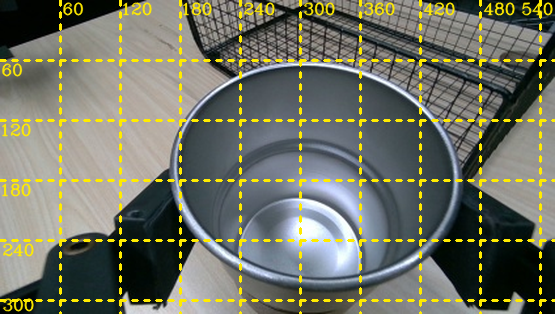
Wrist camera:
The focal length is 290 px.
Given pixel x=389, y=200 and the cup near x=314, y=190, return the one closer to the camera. pixel x=389, y=200
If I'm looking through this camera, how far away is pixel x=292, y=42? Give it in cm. roughly 38.2 cm
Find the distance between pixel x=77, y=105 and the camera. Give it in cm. roughly 32.3 cm
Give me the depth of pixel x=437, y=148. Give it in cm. roughly 7.3 cm
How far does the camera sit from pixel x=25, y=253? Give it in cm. roughly 20.7 cm
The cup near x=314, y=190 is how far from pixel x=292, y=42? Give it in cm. roughly 31.0 cm
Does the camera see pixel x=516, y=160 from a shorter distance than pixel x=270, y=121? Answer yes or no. no
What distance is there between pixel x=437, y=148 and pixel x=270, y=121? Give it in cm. roughly 5.2 cm
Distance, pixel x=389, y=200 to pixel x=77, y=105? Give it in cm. roughly 35.8 cm
